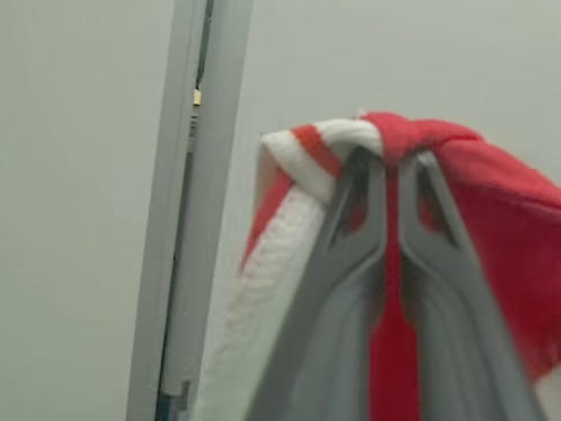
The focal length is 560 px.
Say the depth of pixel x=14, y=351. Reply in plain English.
Looking through the camera, pixel x=14, y=351 is about 0.562 m away.

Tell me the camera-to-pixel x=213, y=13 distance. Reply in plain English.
From where the picture was taken, pixel x=213, y=13 is about 0.543 m away.

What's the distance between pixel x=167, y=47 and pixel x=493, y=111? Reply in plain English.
The distance from pixel x=167, y=47 to pixel x=493, y=111 is 0.424 m.

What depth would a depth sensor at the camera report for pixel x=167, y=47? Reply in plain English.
The camera is separated from pixel x=167, y=47 by 0.536 m.

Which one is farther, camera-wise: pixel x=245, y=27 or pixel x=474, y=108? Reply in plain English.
Between pixel x=245, y=27 and pixel x=474, y=108, the one lying at greater depth is pixel x=474, y=108.

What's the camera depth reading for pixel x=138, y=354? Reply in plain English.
The range from the camera to pixel x=138, y=354 is 0.614 m.

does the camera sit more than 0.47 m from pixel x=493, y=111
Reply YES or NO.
YES

